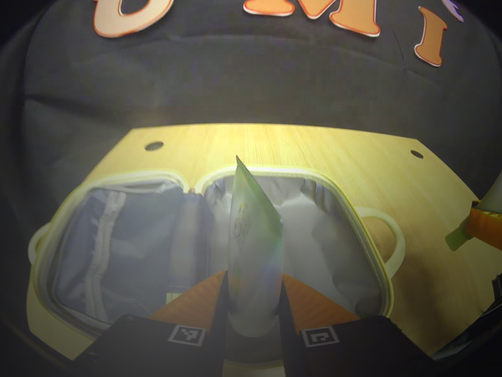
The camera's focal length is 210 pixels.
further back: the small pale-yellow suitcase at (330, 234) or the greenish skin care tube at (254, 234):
small pale-yellow suitcase
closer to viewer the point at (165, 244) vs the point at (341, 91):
point at (165, 244)
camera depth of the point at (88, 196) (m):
0.29
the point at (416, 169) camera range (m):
0.53
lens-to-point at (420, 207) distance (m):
0.39
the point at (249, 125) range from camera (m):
0.67
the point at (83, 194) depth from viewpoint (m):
0.29
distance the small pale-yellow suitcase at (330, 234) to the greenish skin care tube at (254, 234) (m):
0.25
